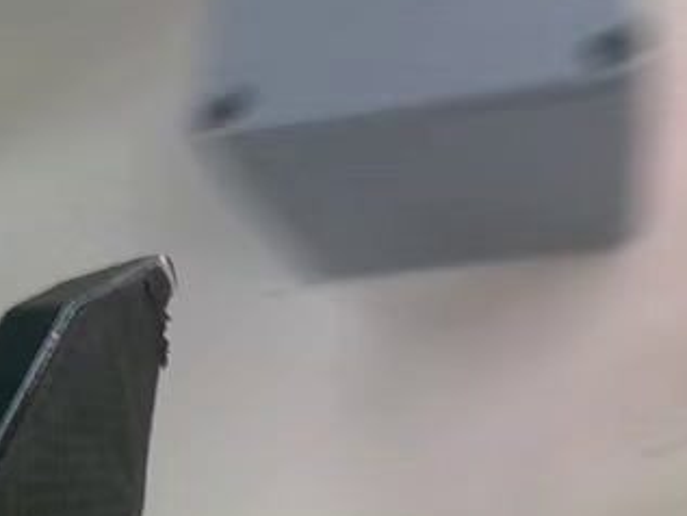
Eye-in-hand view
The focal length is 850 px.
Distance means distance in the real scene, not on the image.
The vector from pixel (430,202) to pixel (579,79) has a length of 3.9 cm.
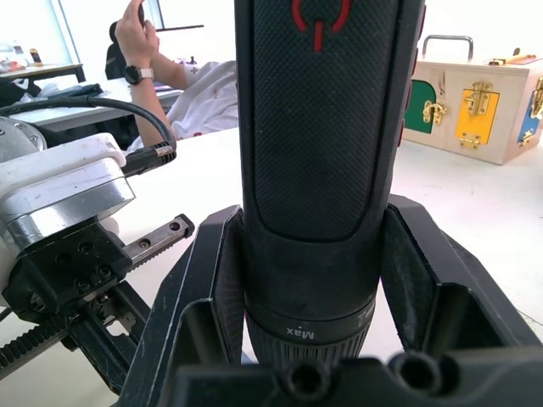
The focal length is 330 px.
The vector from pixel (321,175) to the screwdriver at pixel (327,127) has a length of 1.0 cm.
